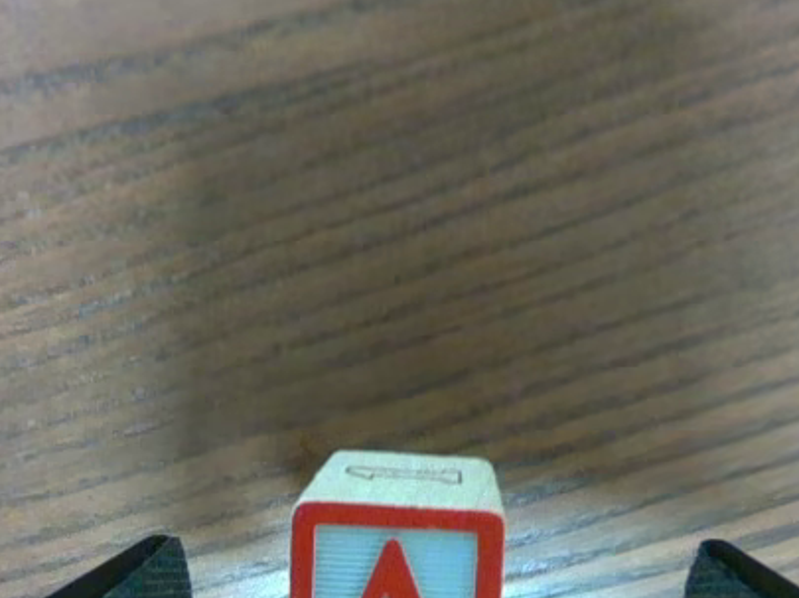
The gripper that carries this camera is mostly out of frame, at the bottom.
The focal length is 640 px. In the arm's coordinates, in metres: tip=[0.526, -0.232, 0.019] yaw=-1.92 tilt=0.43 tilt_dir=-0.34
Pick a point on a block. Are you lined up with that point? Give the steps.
Block: pixel (397, 523)
Where the gripper would land: (425, 570)
Offset right in the image: about -0.004 m
Offset up in the image: about 0.008 m
Image right, in the arm's axes = (cos(yaw), sin(yaw)) = (cos(-1.92), sin(-1.92)) = (-0.342, -0.940)
Image up, in the arm's axes = (-sin(yaw), cos(yaw)) = (0.940, -0.342)
Move = offset right * image right + offset up * image up = -0.004 * (-0.342, -0.940) + 0.008 * (0.940, -0.342) = (0.009, 0.001) m
Goal = tip + move = (0.526, -0.232) + (0.009, 0.001) = (0.535, -0.231) m
Length of the move = sqrt(0.009^2 + 0.001^2) = 0.009 m
Lined up (within 0.02 m)? 0.009 < 0.02, so yes
